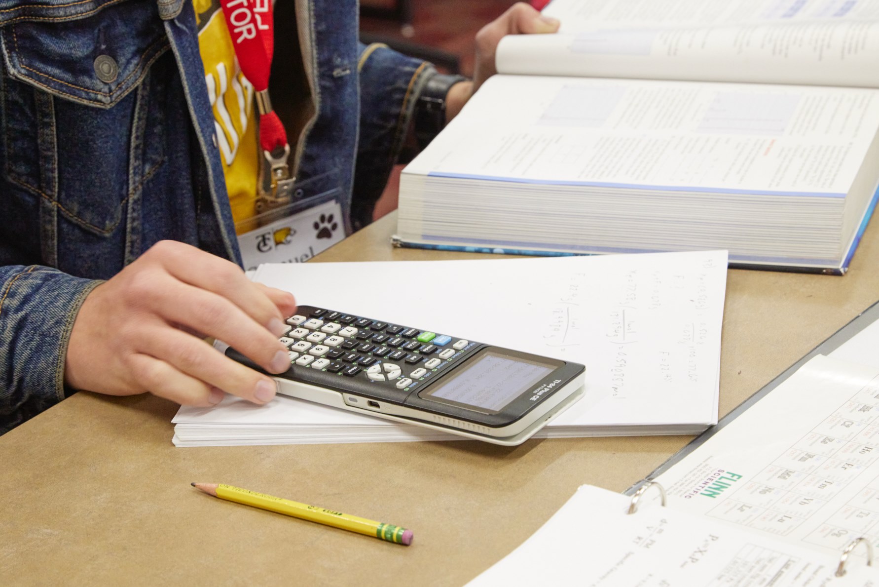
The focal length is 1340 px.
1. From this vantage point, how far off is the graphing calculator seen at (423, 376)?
0.612 m
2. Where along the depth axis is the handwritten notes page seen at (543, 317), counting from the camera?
0.674 m
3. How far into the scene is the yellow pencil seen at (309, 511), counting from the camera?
0.559 m
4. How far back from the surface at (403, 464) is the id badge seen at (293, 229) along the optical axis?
0.363 m
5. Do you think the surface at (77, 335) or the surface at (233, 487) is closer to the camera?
the surface at (233, 487)
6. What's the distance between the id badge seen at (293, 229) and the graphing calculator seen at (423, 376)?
0.363 m
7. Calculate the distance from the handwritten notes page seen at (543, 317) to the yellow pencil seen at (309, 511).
0.176 m
